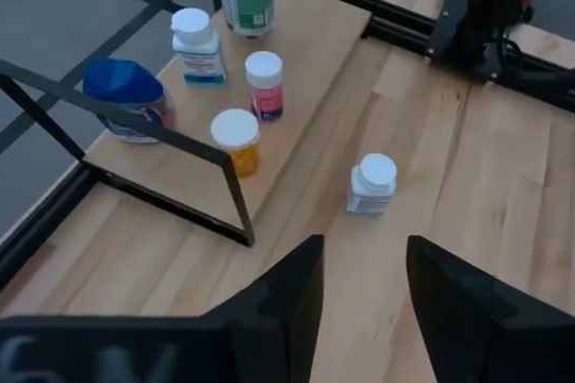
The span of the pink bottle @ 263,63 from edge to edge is 0.033 m.
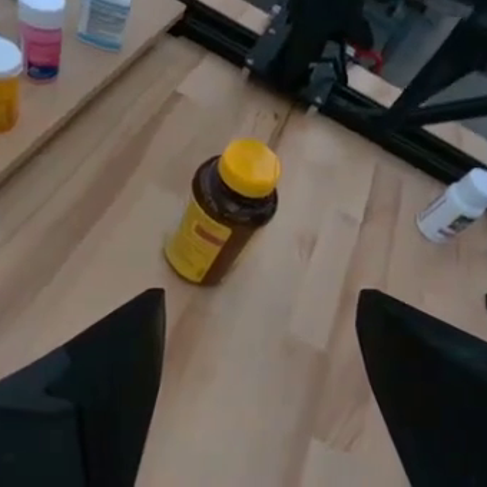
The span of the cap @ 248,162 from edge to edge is 0.046 m.
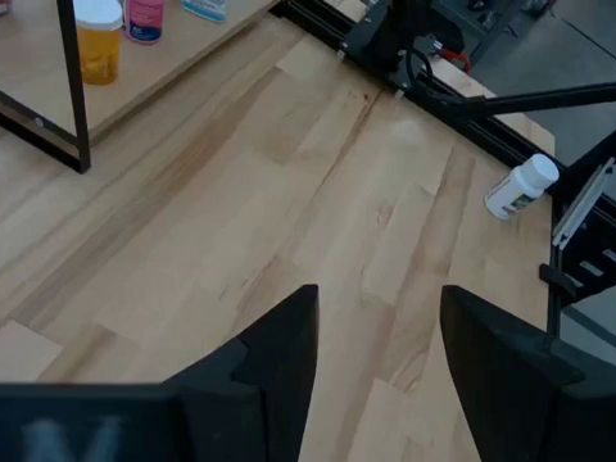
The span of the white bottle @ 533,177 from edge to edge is 0.048 m.
